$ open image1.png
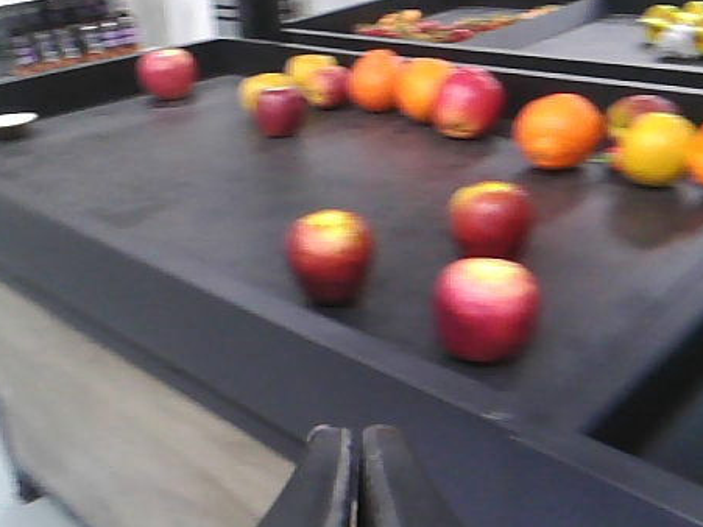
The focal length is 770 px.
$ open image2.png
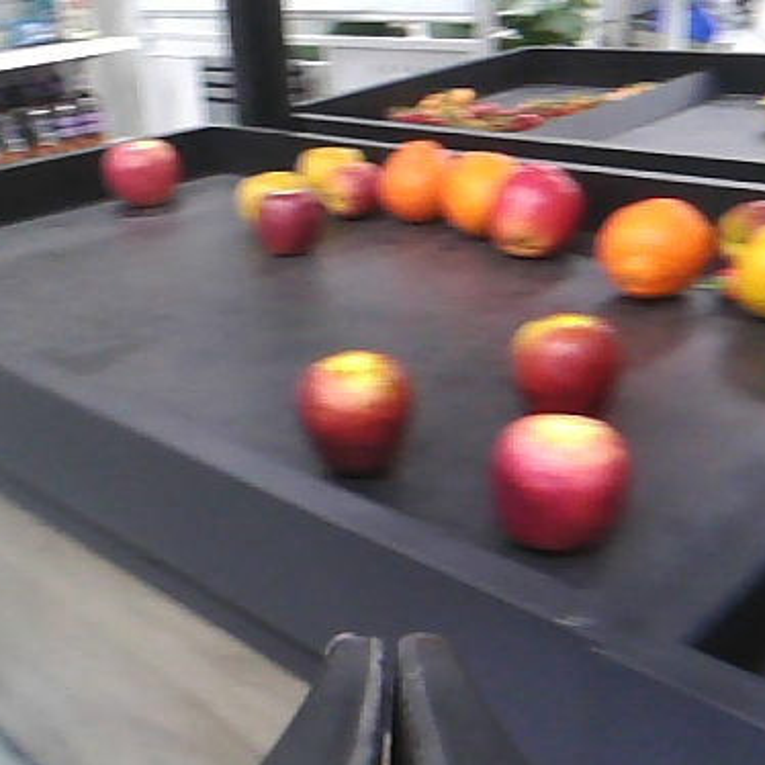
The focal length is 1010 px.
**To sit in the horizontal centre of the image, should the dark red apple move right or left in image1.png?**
left

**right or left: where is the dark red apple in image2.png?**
right

